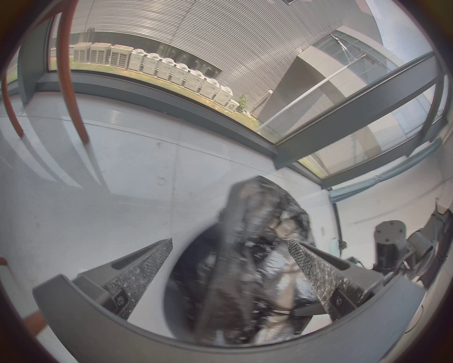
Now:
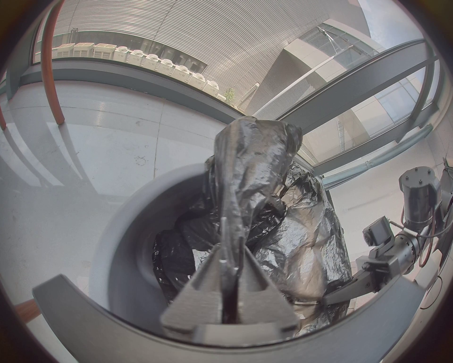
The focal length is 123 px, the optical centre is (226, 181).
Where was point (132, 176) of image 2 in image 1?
[154, 195]
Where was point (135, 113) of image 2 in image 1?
[156, 134]
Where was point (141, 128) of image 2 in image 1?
[161, 150]
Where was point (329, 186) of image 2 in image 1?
[336, 198]
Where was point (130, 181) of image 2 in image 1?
[153, 199]
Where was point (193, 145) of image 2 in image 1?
[207, 166]
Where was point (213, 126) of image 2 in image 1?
[227, 144]
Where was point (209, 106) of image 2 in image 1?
[223, 126]
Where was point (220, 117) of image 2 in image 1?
[232, 136]
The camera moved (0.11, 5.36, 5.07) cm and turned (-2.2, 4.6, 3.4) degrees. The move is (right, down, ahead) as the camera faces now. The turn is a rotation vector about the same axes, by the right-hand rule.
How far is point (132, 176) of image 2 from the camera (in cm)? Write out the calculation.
In image 1: (154, 195)
Lens distortion: too large to triangulate
Depth ≈ 25.5 cm
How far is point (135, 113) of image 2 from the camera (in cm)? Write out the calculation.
In image 1: (156, 134)
Lens distortion: too large to triangulate
Depth ≈ 30.4 cm
